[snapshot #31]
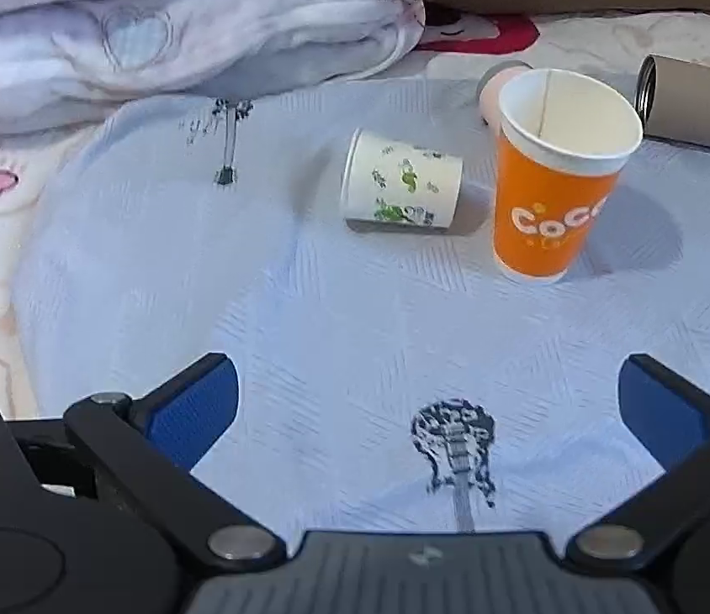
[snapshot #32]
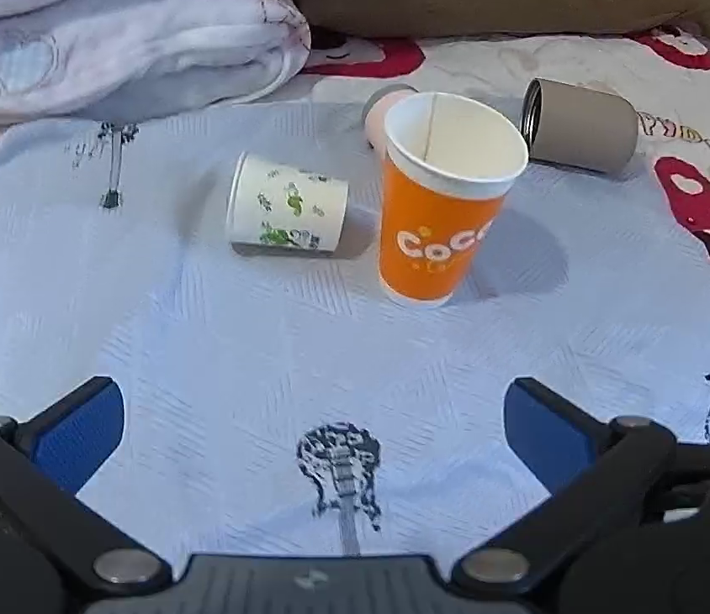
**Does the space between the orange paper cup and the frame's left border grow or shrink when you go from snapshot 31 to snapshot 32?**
shrink

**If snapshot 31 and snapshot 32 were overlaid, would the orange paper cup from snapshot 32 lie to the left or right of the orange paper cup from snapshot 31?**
left

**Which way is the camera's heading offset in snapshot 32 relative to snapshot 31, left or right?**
right

